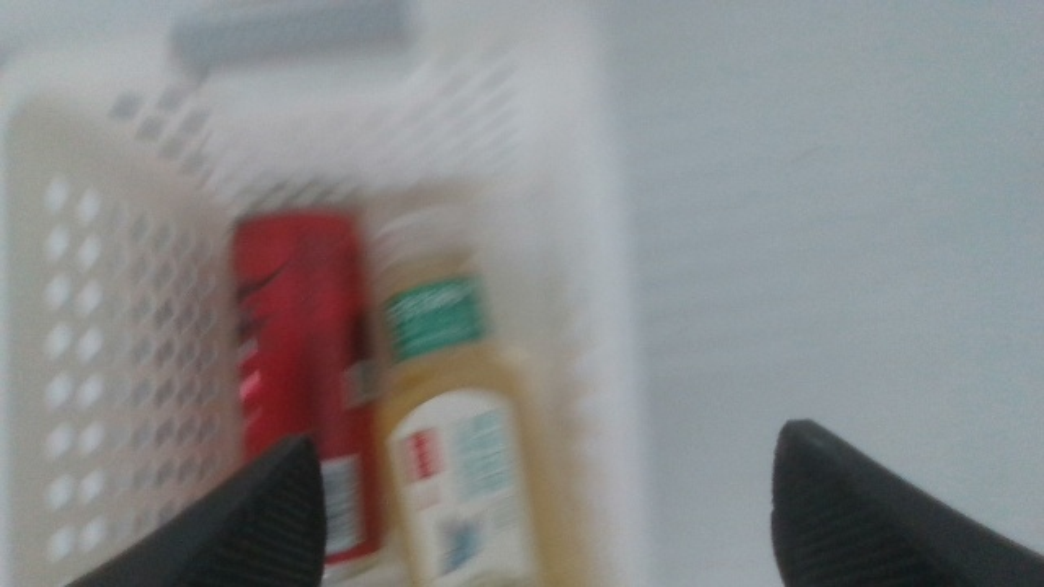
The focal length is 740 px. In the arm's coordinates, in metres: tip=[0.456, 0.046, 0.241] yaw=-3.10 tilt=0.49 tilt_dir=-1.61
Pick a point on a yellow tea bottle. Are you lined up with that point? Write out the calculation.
Yellow tea bottle: at (455, 441)
Going straight down, the gripper lands at: (522, 432)
Gap right in the image ~ -0.023 m
Gap up in the image ~ -0.002 m
Image right, in the arm's axes = (cos(yaw), sin(yaw)) = (cos(-3.10), sin(-3.10)) = (-0.999, -0.042)
Image up, in the arm's axes = (-sin(yaw), cos(yaw)) = (0.042, -0.999)
Move = gap right * image right + gap up * image up = -0.023 * (-0.999, -0.042) + (-0.002) * (0.042, -0.999) = (0.023, 0.003) m
Goal = tip + move = (0.456, 0.046) + (0.023, 0.003) = (0.479, 0.049) m
Length of the move = sqrt(0.023**2 + 0.003**2) = 0.023 m
Lined up (within 0.02 m)? 0.023 >= 0.02, so no
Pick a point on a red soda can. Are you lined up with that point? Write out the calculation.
Red soda can: at (300, 375)
Going straight down, the gripper lands at: (522, 432)
Gap right in the image ~ -0.080 m
Gap up in the image ~ 0.022 m
Image right, in the arm's axes = (cos(yaw), sin(yaw)) = (cos(-3.10), sin(-3.10)) = (-0.999, -0.042)
Image up, in the arm's axes = (-sin(yaw), cos(yaw)) = (0.042, -0.999)
Move = gap right * image right + gap up * image up = -0.080 * (-0.999, -0.042) + 0.022 * (0.042, -0.999) = (0.081, -0.019) m
Goal = tip + move = (0.456, 0.046) + (0.081, -0.019) = (0.537, 0.027) m
Length of the move = sqrt(0.081**2 + (-0.019)**2) = 0.083 m
Lined up (within 0.02 m)? 0.083 >= 0.02, so no
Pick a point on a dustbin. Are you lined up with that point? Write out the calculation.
Dustbin: at (98, 326)
Going straight down, the gripper lands at: (522, 432)
Gap right in the image ~ -0.143 m
Gap up in the image ~ 0.041 m
Image right, in the arm's axes = (cos(yaw), sin(yaw)) = (cos(-3.10), sin(-3.10)) = (-0.999, -0.042)
Image up, in the arm's axes = (-sin(yaw), cos(yaw)) = (0.042, -0.999)
Move = gap right * image right + gap up * image up = -0.143 * (-0.999, -0.042) + 0.041 * (0.042, -0.999) = (0.145, -0.035) m
Goal = tip + move = (0.456, 0.046) + (0.145, -0.035) = (0.601, 0.011) m
Length of the move = sqrt(0.145**2 + (-0.035)**2) = 0.149 m
Lined up (within 0.02 m)? 0.149 >= 0.02, so no
